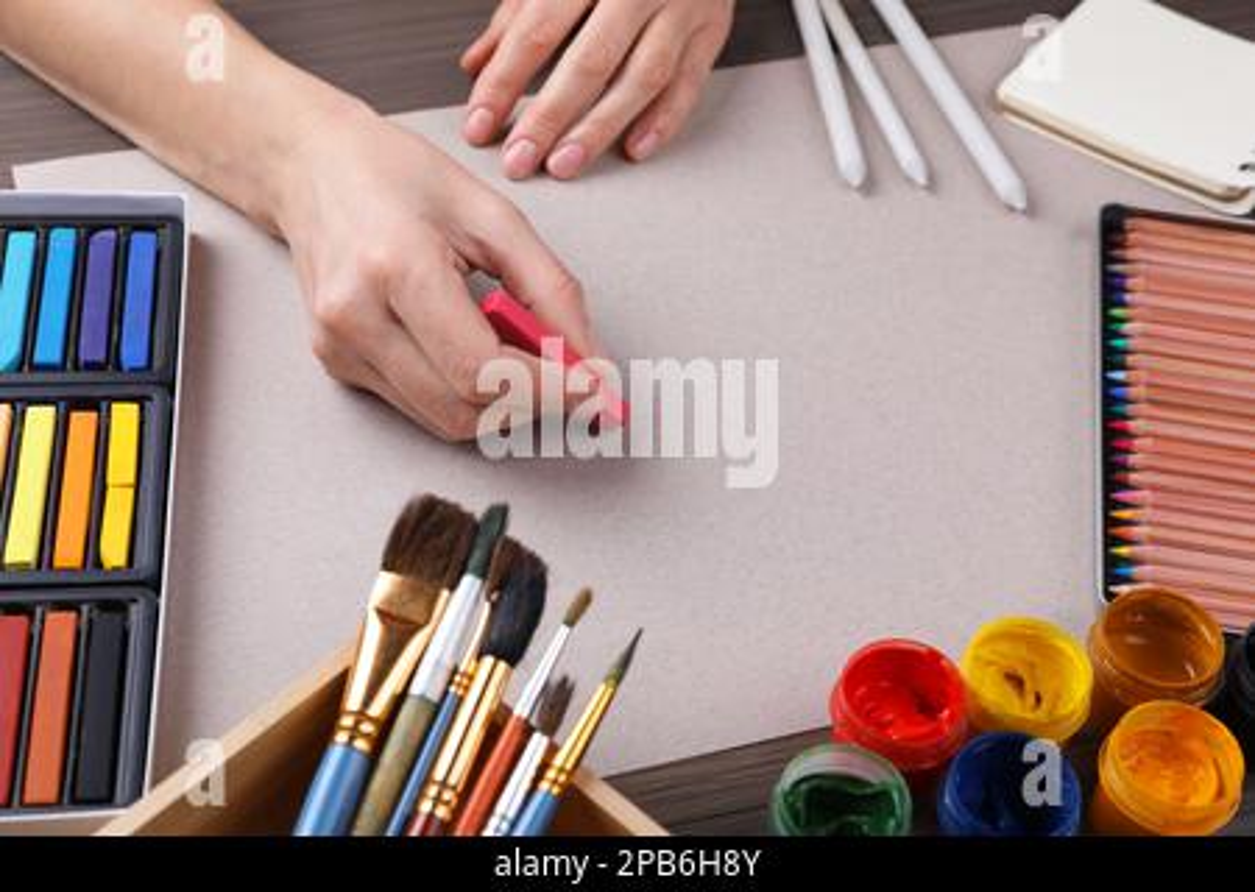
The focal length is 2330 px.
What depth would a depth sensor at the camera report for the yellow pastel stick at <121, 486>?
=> ~85.5 centimetres.
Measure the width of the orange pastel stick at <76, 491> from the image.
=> ~1.0 centimetres.
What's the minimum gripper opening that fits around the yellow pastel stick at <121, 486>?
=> ~1.0 centimetres.
